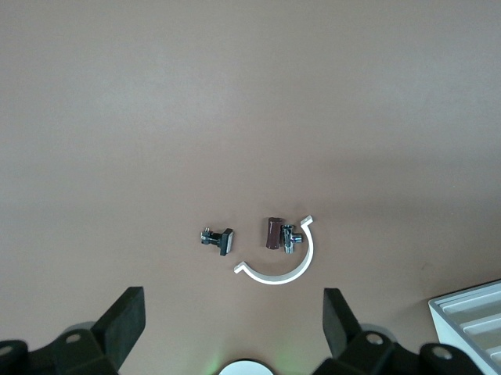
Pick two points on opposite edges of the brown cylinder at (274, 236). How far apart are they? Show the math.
Actual span ≈ 6.5 cm
Endpoints: (273, 249), (276, 218)
Span in pixels = √((276 - 273)² + (249 - 218)²) = 31 px
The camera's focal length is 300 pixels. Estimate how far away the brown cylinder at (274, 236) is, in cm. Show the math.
Distance from the camera = focal length × actual span / span in pixels = 300 × 6.5 / 31 = 62.9 cm
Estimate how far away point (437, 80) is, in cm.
56.2
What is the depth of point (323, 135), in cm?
59.4
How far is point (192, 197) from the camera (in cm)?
63.4
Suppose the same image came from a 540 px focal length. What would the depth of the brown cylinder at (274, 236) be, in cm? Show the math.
Distance from the camera = focal length × actual span / span in pixels = 540 × 6.5 / 31 = 113.2 cm
